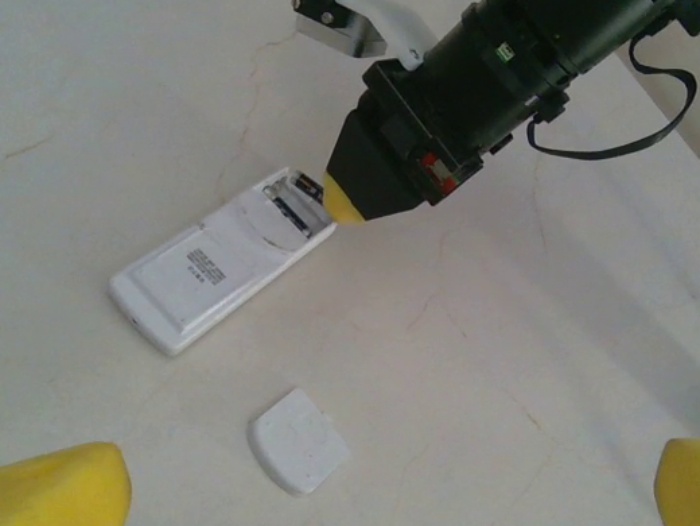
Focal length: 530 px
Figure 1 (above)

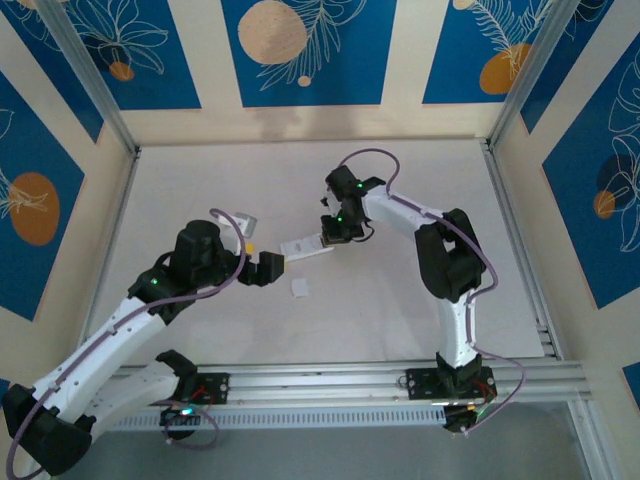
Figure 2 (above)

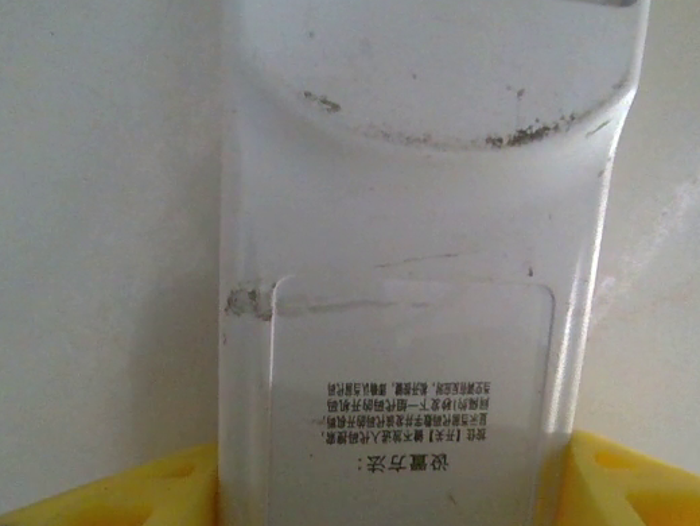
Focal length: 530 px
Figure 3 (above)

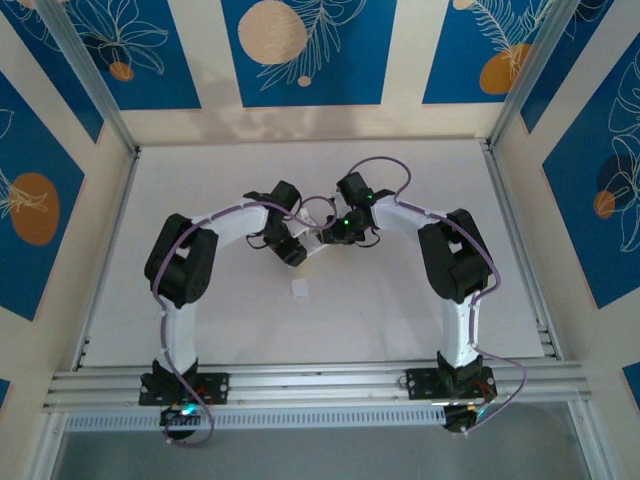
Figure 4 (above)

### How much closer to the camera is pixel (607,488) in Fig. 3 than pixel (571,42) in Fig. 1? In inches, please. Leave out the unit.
5.6

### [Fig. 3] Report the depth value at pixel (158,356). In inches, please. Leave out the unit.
3.5

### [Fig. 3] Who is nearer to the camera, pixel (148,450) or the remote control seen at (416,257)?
remote control seen at (416,257)

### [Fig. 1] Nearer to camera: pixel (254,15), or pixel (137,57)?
pixel (137,57)

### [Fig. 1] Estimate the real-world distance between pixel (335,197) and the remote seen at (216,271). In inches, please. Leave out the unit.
3.3

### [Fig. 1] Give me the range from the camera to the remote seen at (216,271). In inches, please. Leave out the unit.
12.3

